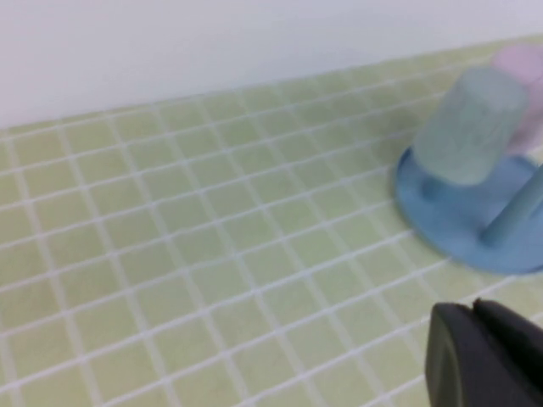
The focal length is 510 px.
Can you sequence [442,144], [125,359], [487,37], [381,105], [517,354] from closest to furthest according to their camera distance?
[517,354], [125,359], [442,144], [381,105], [487,37]

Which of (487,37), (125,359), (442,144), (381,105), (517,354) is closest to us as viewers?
(517,354)

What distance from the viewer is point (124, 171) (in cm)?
47.7

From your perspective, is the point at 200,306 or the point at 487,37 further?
the point at 487,37

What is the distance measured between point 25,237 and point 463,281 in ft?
1.225

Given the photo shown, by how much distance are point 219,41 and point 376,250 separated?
26.3cm

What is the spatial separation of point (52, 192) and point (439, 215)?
35.7cm

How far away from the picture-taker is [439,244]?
1.570 ft

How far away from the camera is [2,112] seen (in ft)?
1.531

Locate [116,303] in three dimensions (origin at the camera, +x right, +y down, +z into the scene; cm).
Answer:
(-12.0, 7.3, 39.8)

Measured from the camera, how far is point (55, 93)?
48.8cm

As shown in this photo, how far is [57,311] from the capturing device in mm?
388

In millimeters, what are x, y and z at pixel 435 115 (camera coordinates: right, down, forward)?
(147, -84, 469)

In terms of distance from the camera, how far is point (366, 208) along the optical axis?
1.626ft

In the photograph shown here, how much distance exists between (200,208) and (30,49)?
19.6 centimetres

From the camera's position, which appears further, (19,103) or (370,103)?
(370,103)

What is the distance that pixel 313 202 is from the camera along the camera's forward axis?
19.29 inches

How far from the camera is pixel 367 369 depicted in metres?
0.397

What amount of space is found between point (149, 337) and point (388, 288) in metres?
0.201

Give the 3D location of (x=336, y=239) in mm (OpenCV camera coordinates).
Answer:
(57, 28, 468)

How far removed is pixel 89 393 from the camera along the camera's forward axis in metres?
0.356

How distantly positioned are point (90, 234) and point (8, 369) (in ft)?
0.392
